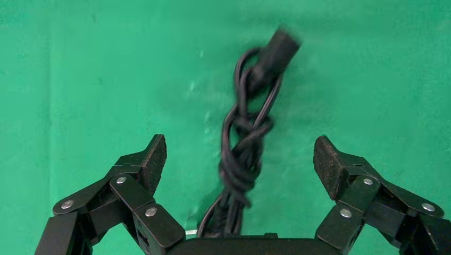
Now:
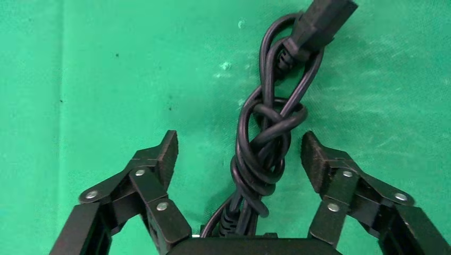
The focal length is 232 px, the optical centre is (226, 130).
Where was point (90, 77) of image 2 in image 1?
[75, 99]
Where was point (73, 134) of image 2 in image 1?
[62, 148]
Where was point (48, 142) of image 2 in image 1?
[39, 156]
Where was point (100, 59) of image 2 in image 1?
[84, 84]
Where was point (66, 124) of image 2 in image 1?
[56, 140]
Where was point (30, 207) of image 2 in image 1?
[23, 215]
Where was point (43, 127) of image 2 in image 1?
[34, 144]
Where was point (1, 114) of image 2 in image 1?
out of view
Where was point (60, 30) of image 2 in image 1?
[47, 61]
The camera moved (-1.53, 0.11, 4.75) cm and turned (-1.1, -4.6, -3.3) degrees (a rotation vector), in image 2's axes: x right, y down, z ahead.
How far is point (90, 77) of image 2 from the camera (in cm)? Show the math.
Same point in image 1: (75, 99)
Lens distortion: small
Corrected for the turn = (75, 99) rotated by (1.1, 4.6, 3.3) degrees = (102, 88)
Parallax in x = 102 - 90 = 12 px
Pixels from centre = 102 - 226 = -124 px
Depth = (focal length · move right - pixels from centre · move ahead) / parallax = (232 · (-1.53) - (-124) · 4.75) / 12 = (-354.96 - (-589)) / 12 = 234.04 / 12 = 19.5 cm
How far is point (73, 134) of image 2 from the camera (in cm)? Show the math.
Same point in image 1: (62, 148)
Lens distortion: small
Corrected for the turn = (62, 148) rotated by (1.1, 4.6, 3.3) degrees = (88, 134)
Parallax in x = 88 - 73 = 15 px
Pixels from centre = 88 - 226 = -138 px
Depth = (focal length · move right - pixels from centre · move ahead) / parallax = (232 · (-1.53) - (-138) · 4.75) / 15 = (-354.96 - (-655.5)) / 15 = 300.54 / 15 = 20.0 cm
